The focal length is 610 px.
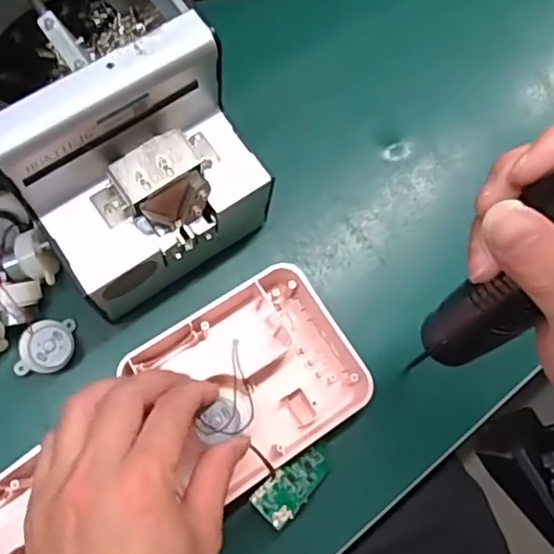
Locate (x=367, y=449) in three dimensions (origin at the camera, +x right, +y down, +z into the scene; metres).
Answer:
(0.058, 0.111, 0.409)

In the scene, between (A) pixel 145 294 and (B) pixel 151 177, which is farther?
(A) pixel 145 294

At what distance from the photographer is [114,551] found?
25.3 cm

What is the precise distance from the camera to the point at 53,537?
0.869 ft

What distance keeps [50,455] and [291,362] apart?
163 mm

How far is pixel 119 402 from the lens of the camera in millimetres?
298

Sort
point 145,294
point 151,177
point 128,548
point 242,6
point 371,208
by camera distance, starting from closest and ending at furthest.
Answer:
point 128,548
point 151,177
point 145,294
point 371,208
point 242,6

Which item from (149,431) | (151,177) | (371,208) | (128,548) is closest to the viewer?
(128,548)

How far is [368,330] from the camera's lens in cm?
41.9

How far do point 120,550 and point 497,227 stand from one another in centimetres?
19.3

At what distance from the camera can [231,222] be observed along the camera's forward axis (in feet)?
1.280

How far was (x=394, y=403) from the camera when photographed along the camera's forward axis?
413mm

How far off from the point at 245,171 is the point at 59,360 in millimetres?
160

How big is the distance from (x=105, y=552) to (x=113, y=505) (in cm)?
1.7

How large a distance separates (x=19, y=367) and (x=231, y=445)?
0.147 m

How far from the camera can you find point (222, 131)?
0.353 meters

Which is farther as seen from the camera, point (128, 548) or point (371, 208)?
point (371, 208)

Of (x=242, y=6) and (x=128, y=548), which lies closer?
(x=128, y=548)

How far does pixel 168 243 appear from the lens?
1.116 feet

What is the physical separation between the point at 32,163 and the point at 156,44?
0.084 m

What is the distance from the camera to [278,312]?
40.5 centimetres

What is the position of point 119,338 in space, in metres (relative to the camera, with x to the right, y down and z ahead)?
(-0.105, 0.040, 0.404)

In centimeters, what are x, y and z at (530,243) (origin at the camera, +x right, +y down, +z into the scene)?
(8.3, -1.2, 20.2)
